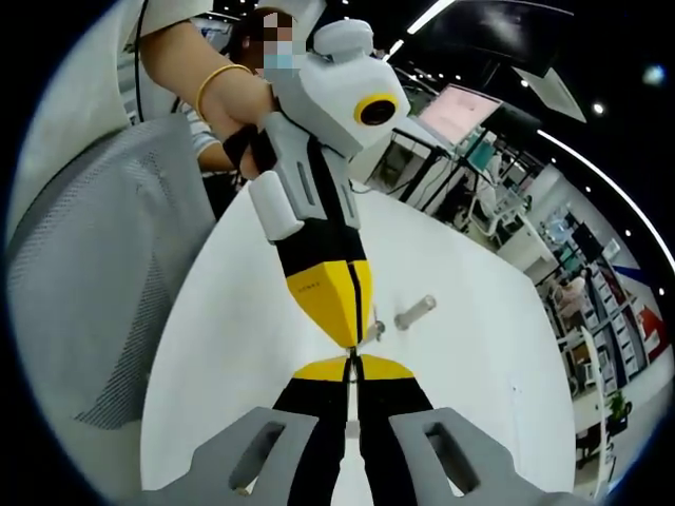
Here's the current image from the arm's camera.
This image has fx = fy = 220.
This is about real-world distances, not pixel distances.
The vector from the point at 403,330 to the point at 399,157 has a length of two hundred twenty-nine centimetres.
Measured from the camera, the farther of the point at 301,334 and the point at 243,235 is the point at 243,235.
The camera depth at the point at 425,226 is fifty-four centimetres.
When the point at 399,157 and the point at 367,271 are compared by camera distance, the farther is the point at 399,157.
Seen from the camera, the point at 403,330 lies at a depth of thirty centimetres.
